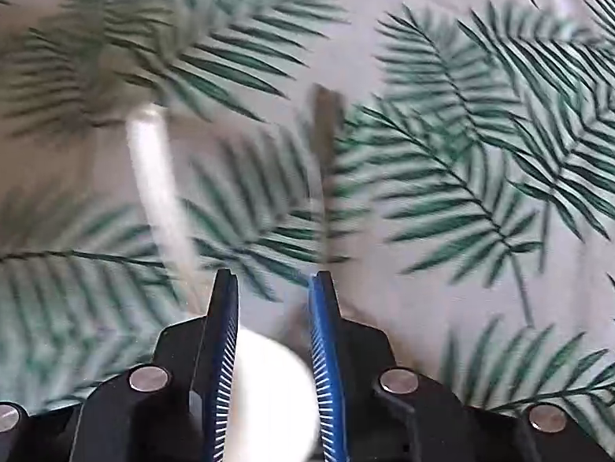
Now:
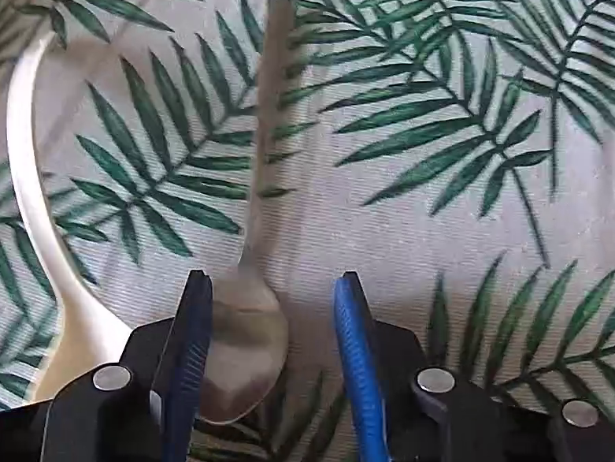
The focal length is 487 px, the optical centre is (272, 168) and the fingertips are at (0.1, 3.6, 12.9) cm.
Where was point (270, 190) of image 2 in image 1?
[334, 257]
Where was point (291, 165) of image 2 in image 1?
[350, 240]
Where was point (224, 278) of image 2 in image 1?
[297, 319]
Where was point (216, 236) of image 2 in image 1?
[294, 289]
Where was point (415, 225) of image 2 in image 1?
[438, 291]
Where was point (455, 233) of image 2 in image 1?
[466, 299]
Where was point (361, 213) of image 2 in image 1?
[399, 280]
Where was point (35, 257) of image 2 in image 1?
[147, 290]
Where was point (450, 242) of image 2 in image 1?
[461, 305]
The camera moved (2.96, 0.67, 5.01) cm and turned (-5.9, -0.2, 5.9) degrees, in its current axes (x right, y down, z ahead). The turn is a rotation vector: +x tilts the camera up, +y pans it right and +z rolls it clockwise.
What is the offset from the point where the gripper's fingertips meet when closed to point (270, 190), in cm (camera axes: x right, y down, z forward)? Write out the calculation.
In image 1: (334, 257)
Lens distortion: small
With the camera's turn undone = (334, 257) rotated by (5.9, 0.2, -5.9) degrees = (341, 199)
Disparity in x = 341 − 270 = 71 px
Pixels from centre = 341 − 272 = 69 px
Depth = (focal length × move right − pixels from centre × move ahead) ÷ disparity = (487 × 2.96 − 69 × 5.01) ÷ 71 = (1441.52 − 345.69) ÷ 71 = 1095.83 ÷ 71 = 15.4 cm
Right of the camera = (x − centre x) × depth ÷ focal length = (270 − 272) × 15.4 ÷ 487 = -0.1 cm
Down from the camera = (y − centre y) × depth ÷ focal length = (190 − 168) × 15.4 ÷ 487 = 0.7 cm
From the fingertips = (right, down, depth) − fingertips = (-0.1, 0.7, 15.4) − (0.1, 3.6, 12.9) = (-0.2, -2.9, 2.5) cm
Would closing now pinch that exact spot? no
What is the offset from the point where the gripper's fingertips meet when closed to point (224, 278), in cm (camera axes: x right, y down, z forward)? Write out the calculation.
In image 1: (297, 319)
Lens distortion: small
With the camera's turn undone = (297, 319) rotated by (5.9, 0.2, -5.9) degrees = (311, 262)
Disparity in x = 311 − 224 = 87 px
Pixels from centre = 311 − 272 = 39 px
Depth = (focal length × move right − pixels from centre × move ahead) ÷ disparity = (487 × 2.96 − 39 × 5.01) ÷ 87 = (1441.52 − 195.39) ÷ 87 = 1246.13 ÷ 87 = 14.3 cm
Right of the camera = (x − centre x) × depth ÷ focal length = (224 − 272) × 14.3 ÷ 487 = -1.4 cm
Down from the camera = (y − centre y) × depth ÷ focal length = (278 − 168) × 14.3 ÷ 487 = 3.2 cm
From the fingertips = (right, down, depth) − fingertips = (-1.4, 3.2, 14.3) − (0.1, 3.6, 12.9) = (-1.5, -0.4, 1.4) cm
Would closing now pinch that exact spot? maybe
